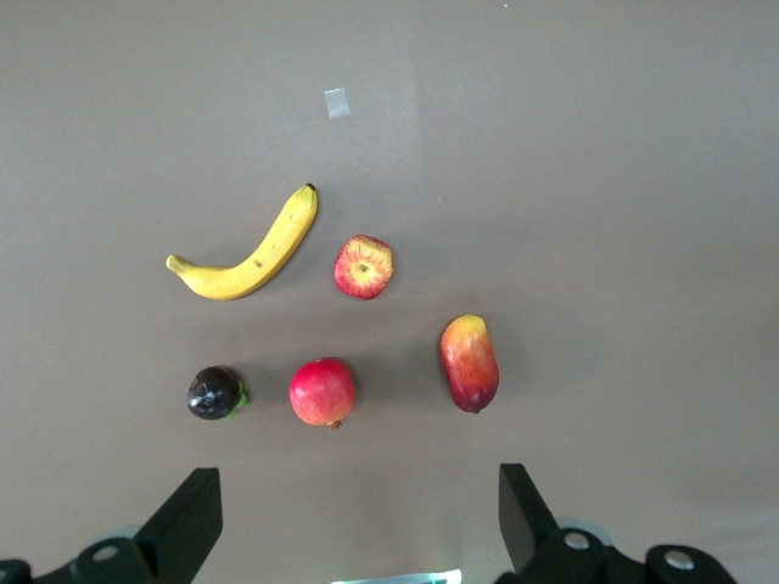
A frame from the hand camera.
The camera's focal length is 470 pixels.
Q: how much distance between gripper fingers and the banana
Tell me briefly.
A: From the fingertips, the distance to the banana comes to 43.2 cm.
